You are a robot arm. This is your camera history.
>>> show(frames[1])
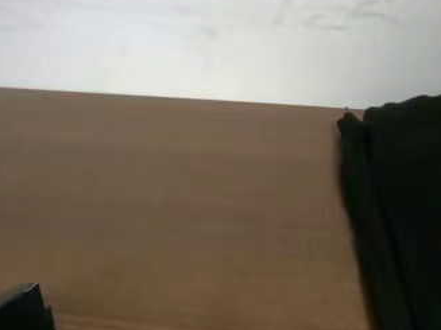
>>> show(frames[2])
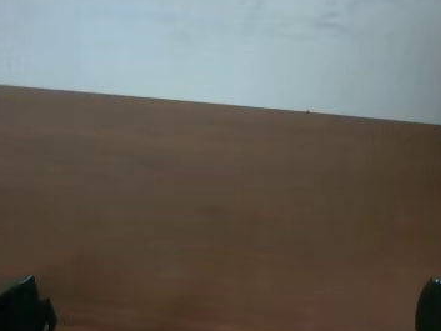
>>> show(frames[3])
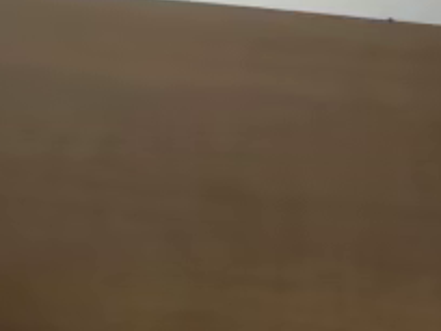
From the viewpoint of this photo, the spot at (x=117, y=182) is 40.6 centimeters away.
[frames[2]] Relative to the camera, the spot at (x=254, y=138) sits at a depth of 54.5 centimeters.
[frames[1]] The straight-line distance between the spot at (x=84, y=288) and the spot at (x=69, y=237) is 6.3 centimeters.
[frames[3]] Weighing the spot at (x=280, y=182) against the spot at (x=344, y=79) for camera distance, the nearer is the spot at (x=280, y=182).
